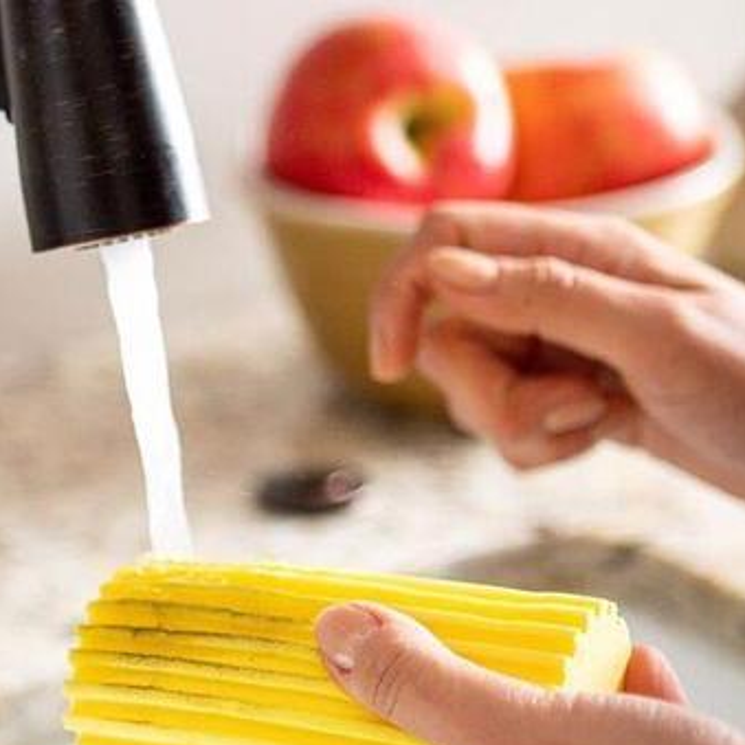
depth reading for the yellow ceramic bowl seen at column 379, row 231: 0.991 meters
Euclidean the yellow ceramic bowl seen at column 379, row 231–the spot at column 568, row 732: 0.316 meters
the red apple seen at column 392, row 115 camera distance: 1.017 meters
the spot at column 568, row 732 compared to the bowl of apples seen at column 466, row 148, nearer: The spot at column 568, row 732
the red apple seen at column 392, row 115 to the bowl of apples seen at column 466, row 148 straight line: 0.027 meters
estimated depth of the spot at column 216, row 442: 1.050 meters
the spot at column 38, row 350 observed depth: 1.127 meters
